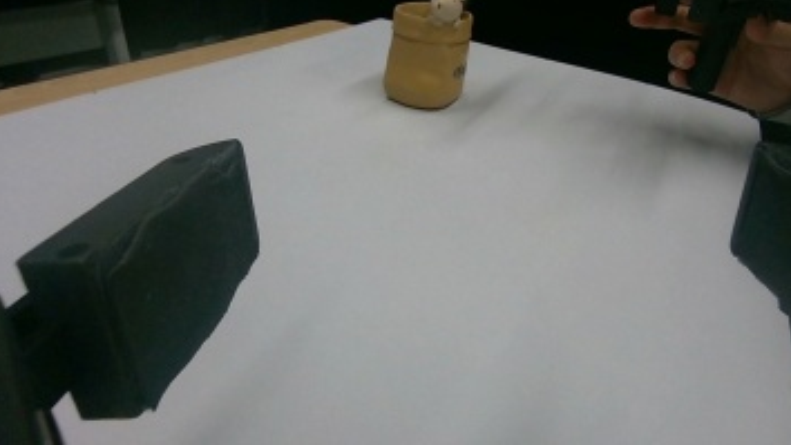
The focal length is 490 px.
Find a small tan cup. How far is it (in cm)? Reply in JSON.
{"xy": [425, 68], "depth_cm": 42.0}
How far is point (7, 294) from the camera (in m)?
0.21
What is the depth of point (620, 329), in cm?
23.4
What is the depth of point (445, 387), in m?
0.20
